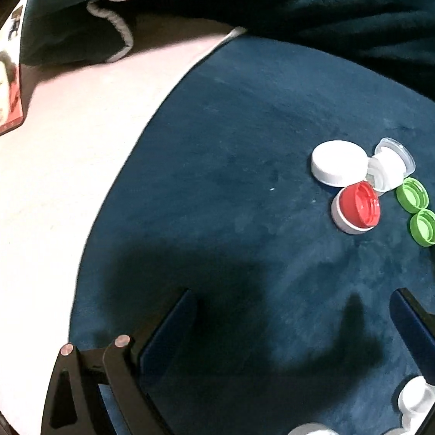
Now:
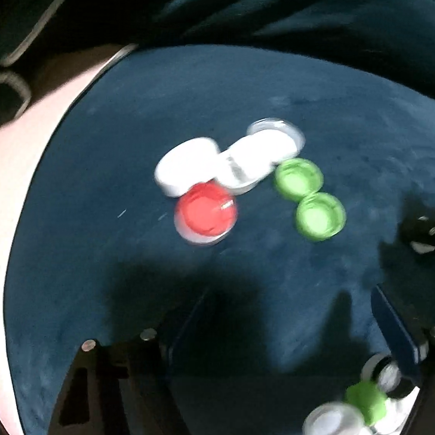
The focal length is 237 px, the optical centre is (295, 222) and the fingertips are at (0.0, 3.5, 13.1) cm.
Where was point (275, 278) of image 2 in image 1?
[395, 269]
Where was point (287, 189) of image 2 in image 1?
[406, 201]
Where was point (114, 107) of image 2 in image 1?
[243, 84]
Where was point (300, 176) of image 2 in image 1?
[414, 193]
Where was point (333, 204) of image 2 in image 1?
out of view
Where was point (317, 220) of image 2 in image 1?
[425, 230]
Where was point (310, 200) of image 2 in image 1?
[421, 213]
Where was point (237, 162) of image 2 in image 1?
[372, 170]
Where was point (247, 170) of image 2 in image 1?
[381, 179]
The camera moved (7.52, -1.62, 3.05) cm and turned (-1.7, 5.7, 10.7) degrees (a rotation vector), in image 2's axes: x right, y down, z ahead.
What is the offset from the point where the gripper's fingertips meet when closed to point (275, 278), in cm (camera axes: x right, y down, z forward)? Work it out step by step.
Match in image 1: (395, 269)
Lens distortion: too large to triangulate
Depth by eye ≈ 13.9 cm
Right of the camera = (x - centre x) × depth / focal length = (275 - 295) × 13.9 / 237 = -1.2 cm
Down from the camera = (y - centre y) × depth / focal length = (278 - 222) × 13.9 / 237 = 3.3 cm
From the fingertips = (right, down, depth) - fingertips = (-1.2, 3.3, 13.9) - (0.0, 3.5, 13.1) = (-1.2, -0.2, 0.8) cm
Is that point where the fingertips would close? maybe
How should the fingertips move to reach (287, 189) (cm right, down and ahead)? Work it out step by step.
Match in image 1: (406, 201)
Lens distortion: too large to triangulate
Depth by eye ≈ 16.1 cm
Right of the camera = (x - centre x) × depth / focal length = (287 - 295) × 16.1 / 237 = -0.5 cm
Down from the camera = (y - centre y) × depth / focal length = (189 - 222) × 16.1 / 237 = -2.2 cm
From the fingertips = (right, down, depth) - fingertips = (-0.5, -2.2, 16.1) - (0.0, 3.5, 13.1) = (-0.5, -5.7, 3.0) cm
Is that point where the fingertips would close? no
